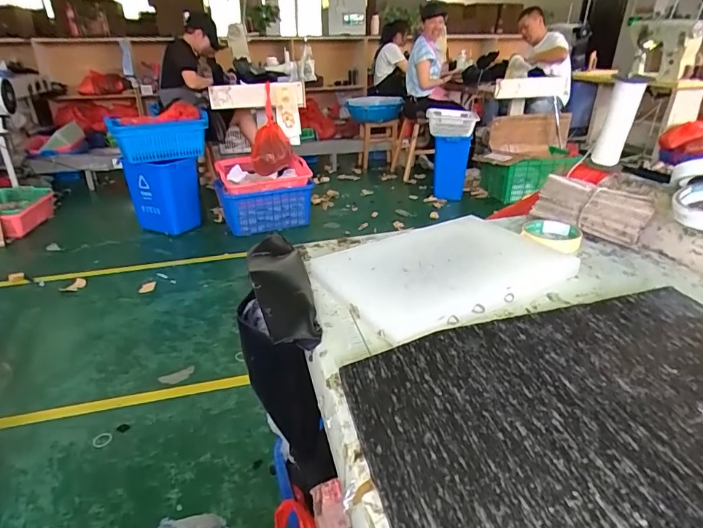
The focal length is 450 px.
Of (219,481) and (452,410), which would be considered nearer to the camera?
(452,410)

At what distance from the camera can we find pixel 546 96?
8.524ft

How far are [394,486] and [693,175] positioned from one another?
55.6cm

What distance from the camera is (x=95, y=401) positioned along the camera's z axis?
4.990ft

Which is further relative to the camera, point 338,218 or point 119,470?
point 338,218

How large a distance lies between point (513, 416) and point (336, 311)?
0.24m

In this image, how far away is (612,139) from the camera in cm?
69.3

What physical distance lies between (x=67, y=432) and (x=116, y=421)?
0.14m

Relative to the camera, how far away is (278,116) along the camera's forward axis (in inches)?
93.83

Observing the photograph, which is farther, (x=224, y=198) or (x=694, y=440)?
(x=224, y=198)

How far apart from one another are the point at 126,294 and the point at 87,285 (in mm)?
332

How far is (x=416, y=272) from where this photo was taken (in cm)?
56.7

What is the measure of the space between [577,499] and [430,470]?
0.316 ft

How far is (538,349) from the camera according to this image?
434mm

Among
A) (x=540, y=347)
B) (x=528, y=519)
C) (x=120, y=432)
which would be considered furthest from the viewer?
(x=120, y=432)

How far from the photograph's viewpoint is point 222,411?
1.49m

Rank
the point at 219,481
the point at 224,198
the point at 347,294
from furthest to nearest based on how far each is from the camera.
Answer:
the point at 224,198, the point at 219,481, the point at 347,294

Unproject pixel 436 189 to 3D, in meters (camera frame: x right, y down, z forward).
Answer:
(0.533, -0.464, 2.821)

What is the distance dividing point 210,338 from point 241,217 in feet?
3.43

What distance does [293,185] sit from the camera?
2561 mm

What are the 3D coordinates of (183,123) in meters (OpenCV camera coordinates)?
(-0.857, -0.716, 2.293)

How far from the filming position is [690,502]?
0.29 meters

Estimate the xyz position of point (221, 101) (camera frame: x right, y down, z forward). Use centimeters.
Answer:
(-73.5, -92.1, 254.0)
